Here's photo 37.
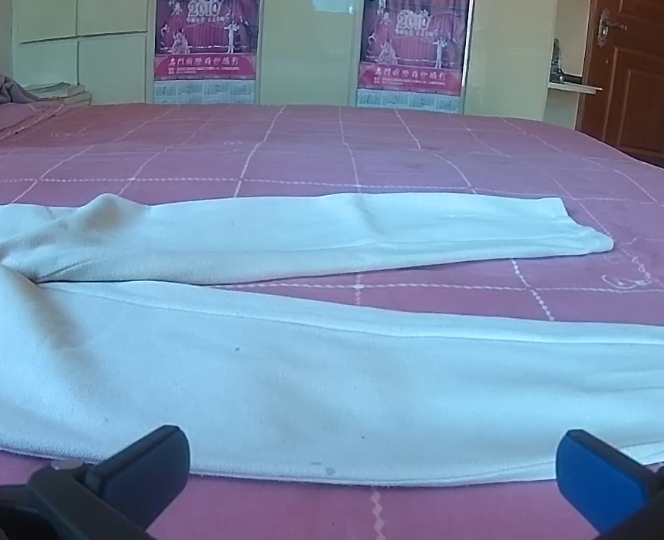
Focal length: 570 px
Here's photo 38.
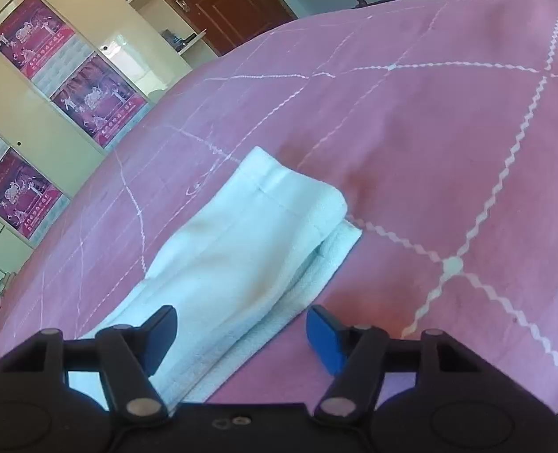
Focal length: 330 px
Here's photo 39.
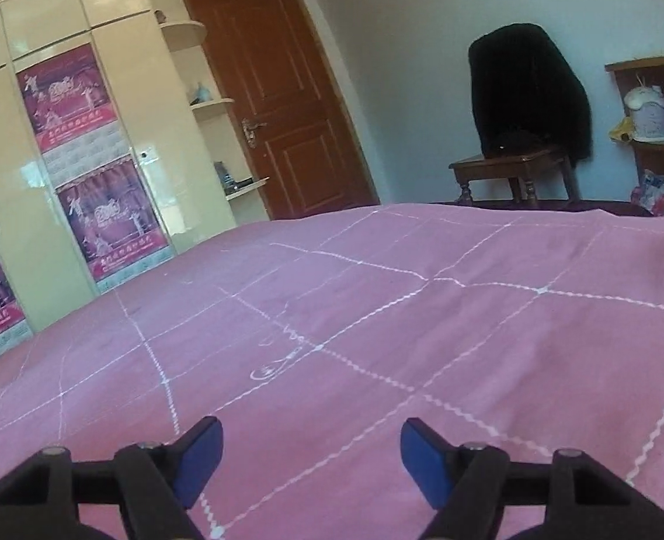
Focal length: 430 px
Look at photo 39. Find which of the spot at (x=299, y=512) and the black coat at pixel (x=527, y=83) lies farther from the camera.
the black coat at pixel (x=527, y=83)
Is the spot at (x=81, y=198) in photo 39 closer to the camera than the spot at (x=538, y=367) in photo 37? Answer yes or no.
no
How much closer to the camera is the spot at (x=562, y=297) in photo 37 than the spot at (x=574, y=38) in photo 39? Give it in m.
1.12 metres
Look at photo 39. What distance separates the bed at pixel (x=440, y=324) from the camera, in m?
0.34 metres
